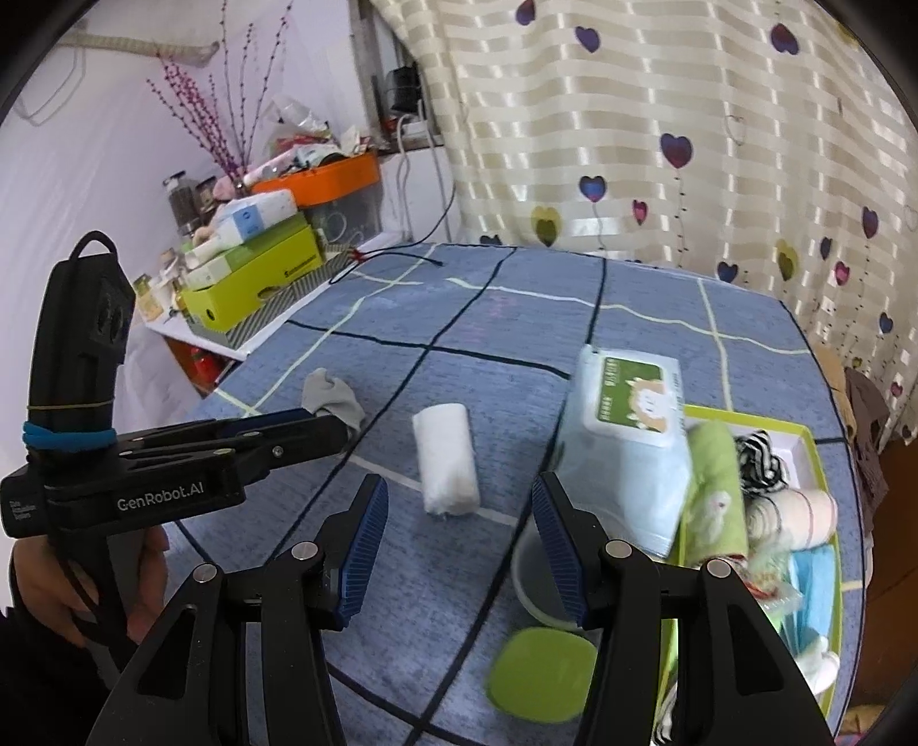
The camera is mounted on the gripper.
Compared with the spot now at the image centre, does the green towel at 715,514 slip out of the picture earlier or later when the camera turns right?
later

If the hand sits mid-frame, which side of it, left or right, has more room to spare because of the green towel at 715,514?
left

